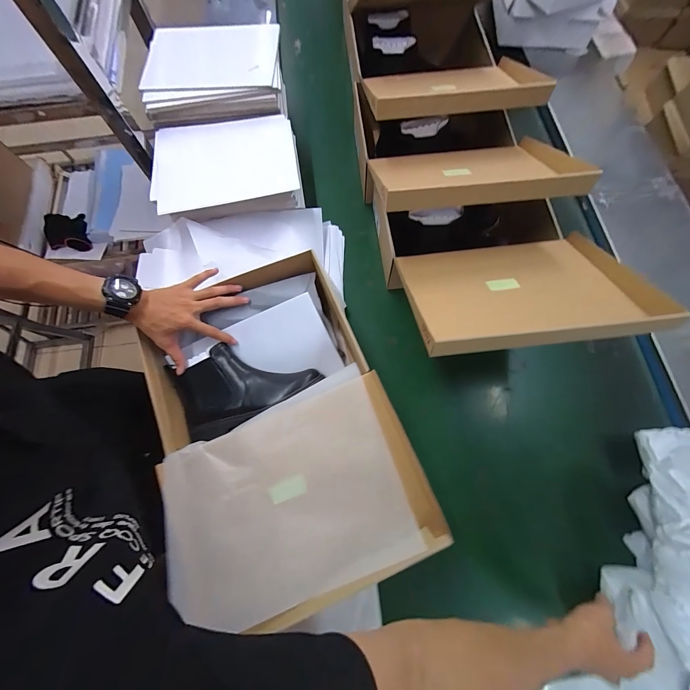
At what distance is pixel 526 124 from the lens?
2.760 ft

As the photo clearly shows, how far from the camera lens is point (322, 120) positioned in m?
1.184

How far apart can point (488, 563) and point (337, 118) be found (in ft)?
4.780

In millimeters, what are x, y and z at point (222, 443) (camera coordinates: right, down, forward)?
(-189, 151, 459)

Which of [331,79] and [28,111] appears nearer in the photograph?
[28,111]

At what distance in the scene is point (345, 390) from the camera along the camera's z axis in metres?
0.477

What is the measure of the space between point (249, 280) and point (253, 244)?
183 mm

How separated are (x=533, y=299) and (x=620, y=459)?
1.414 ft

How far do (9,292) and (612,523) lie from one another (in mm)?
1048

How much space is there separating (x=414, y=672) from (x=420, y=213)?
618 mm

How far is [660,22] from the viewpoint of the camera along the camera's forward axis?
1.371 m

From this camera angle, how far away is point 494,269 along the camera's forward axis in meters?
0.524

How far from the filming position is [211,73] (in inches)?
33.11

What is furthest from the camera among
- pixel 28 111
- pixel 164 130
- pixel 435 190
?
pixel 164 130

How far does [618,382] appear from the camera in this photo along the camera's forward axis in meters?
0.634

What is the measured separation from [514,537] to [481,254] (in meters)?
0.582

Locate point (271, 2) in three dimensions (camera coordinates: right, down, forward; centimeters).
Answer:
(-28.0, -129.2, 112.9)

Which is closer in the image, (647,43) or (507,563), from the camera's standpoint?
(507,563)

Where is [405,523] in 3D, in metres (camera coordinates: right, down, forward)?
(0.084, 0.249, 0.414)

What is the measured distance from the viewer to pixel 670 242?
72.4 cm

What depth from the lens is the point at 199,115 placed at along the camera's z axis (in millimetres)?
693

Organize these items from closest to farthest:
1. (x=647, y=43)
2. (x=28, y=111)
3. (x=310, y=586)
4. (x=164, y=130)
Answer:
(x=310, y=586) → (x=28, y=111) → (x=164, y=130) → (x=647, y=43)
